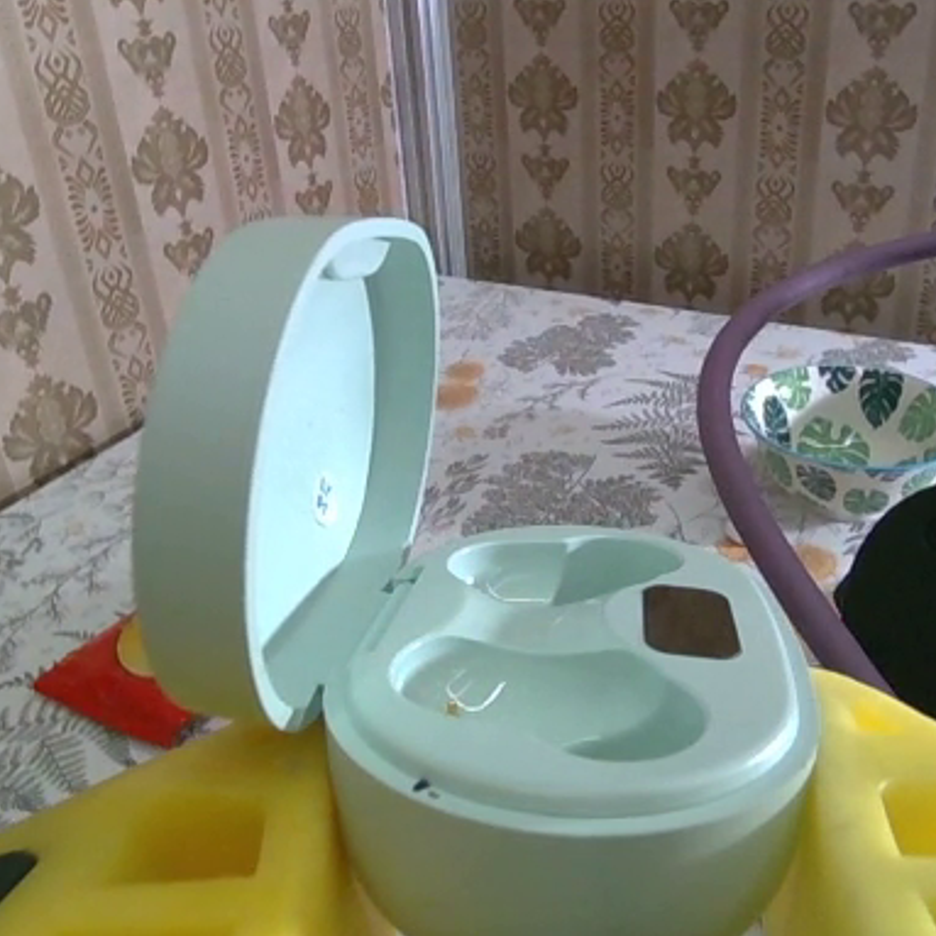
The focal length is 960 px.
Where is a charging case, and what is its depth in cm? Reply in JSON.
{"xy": [570, 712], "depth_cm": 7.8}
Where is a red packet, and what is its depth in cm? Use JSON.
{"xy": [103, 683], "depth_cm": 40.9}
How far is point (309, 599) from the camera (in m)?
0.11
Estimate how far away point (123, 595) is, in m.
0.48
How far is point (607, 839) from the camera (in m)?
0.06
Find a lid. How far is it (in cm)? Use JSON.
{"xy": [338, 338], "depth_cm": 11.2}
